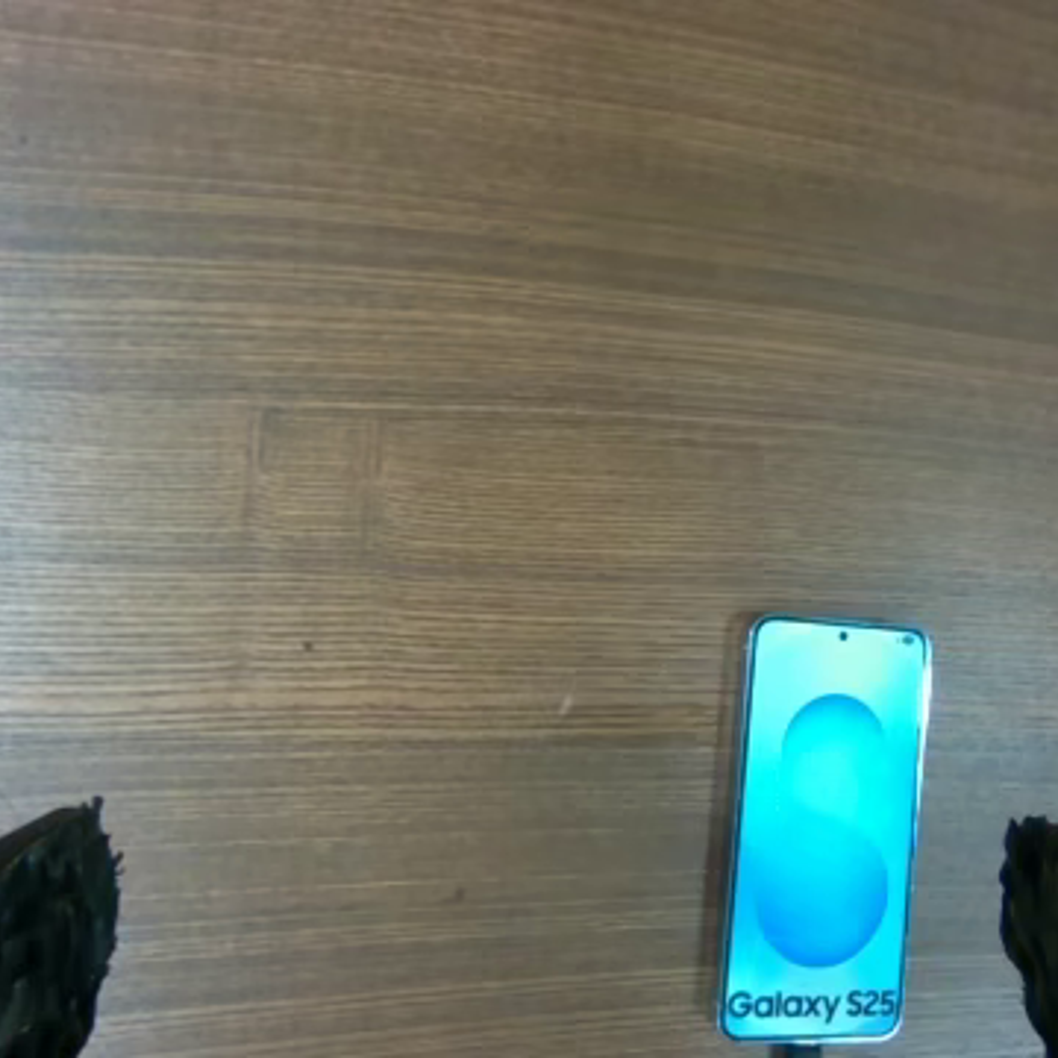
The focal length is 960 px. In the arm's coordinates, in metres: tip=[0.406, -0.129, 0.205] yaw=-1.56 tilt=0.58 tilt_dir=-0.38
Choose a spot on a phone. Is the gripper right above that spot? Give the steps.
Phone: at (833, 718)
Where the gripper would land: (409, 686)
Error right in the picture: about 0.147 m
Error up in the picture: about -0.013 m
Picture right, in the arm's axes = (cos(yaw), sin(yaw)) = (cos(-1.56), sin(-1.56)) = (0.011, -1.000)
Picture up, in the arm's axes = (-sin(yaw), cos(yaw)) = (1.000, 0.011)
Move = error right * picture right + error up * picture up = 0.147 * (0.011, -1.000) + (-0.013) * (1.000, 0.011) = (-0.011, -0.147) m
New position = tip + move = (0.406, -0.129) + (-0.011, -0.147) = (0.395, -0.276) m
Length of the move = sqrt((-0.011)^2 + (-0.147)^2) = 0.147 m
Lined up (within 0.02 m)? 0.147 >= 0.02, so no
